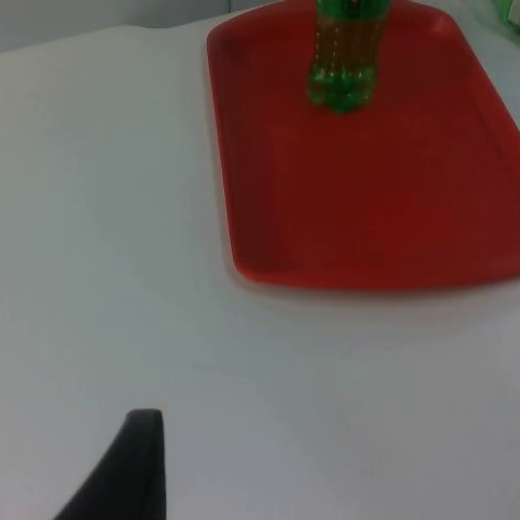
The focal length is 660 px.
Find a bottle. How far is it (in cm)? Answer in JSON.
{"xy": [341, 86], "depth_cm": 59.3}
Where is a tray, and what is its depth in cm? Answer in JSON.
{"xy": [397, 194], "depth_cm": 54.4}
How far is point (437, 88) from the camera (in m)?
0.631
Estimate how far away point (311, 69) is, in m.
0.610
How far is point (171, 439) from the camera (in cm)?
42.1
